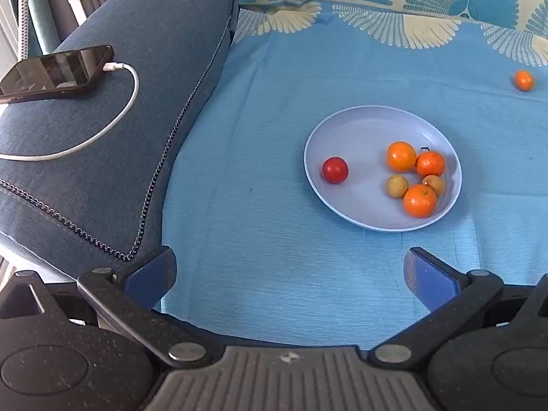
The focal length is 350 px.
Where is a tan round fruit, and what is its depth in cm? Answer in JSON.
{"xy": [397, 185], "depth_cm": 38.7}
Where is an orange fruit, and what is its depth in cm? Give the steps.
Pixel: (400, 155)
Opposite edges: (401, 141), (401, 172)
Apparent size = 172 − 141 = 31 px
True size ≈ 3.7 cm
Distance = focal length × true size ÷ apparent size = 350 × 3.7 ÷ 31 = 41.8 cm
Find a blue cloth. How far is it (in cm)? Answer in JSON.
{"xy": [269, 263], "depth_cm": 35.4}
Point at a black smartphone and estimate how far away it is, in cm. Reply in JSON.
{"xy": [70, 72], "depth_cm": 30.5}
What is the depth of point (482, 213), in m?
0.38
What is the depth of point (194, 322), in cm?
30.6
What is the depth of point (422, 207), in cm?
36.6
